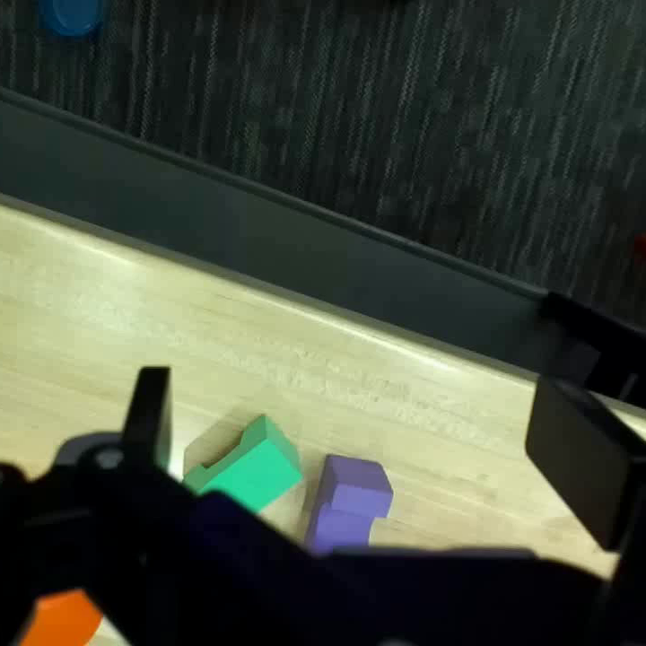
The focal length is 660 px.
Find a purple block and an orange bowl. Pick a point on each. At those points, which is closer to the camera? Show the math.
Purple block: pixel (350, 496), depth ≈ 41.4 cm
Orange bowl: pixel (65, 615), depth ≈ 47.7 cm
Comparison: 41.4 < 47.7
Answer: purple block
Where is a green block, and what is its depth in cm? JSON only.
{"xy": [250, 471], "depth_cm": 41.2}
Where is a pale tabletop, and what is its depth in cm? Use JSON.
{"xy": [17, 310], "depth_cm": 42.6}
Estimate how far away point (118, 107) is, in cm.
134.1
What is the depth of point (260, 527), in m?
0.090
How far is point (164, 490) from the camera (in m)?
0.104
